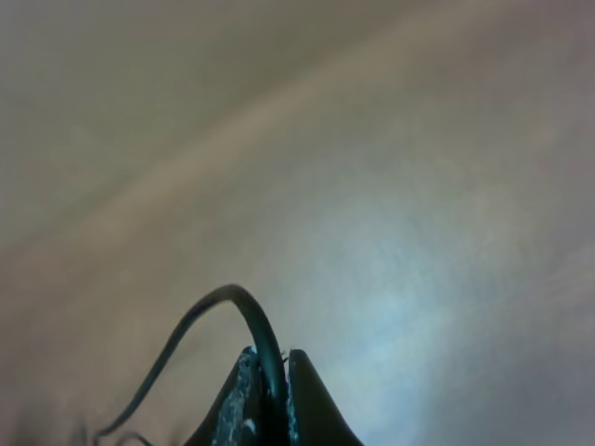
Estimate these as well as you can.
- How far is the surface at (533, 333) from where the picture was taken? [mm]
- Roughly 404 mm.
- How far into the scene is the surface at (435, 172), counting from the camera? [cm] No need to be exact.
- Roughly 48 cm.
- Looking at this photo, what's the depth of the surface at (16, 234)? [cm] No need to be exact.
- Roughly 61 cm.
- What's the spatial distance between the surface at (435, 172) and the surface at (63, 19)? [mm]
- Roughly 429 mm.
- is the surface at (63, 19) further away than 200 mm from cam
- Yes.
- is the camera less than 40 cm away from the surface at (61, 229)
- No.
